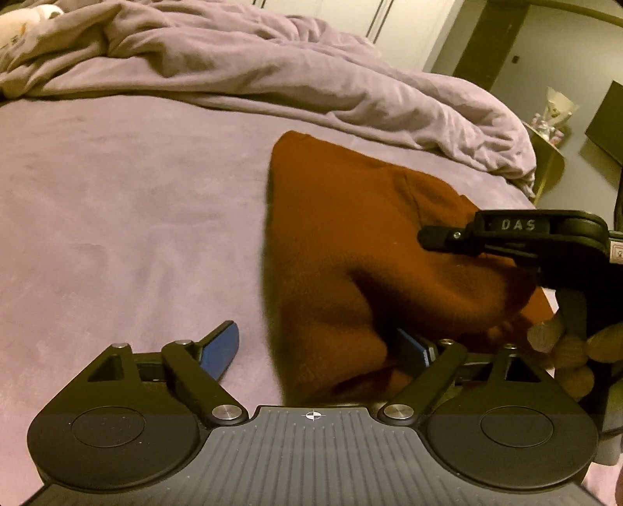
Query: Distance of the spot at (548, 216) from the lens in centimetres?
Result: 12.1 cm.
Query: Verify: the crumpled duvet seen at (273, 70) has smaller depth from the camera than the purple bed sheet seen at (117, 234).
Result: No.
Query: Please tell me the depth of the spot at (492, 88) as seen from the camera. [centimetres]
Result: 228.3 cm.
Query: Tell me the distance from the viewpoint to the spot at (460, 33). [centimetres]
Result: 255.8 cm.
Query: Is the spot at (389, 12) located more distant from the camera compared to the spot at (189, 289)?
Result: Yes.
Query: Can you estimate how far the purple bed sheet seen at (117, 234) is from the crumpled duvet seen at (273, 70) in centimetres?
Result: 36.3 cm.
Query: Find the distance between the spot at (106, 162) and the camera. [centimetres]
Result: 23.2 cm.
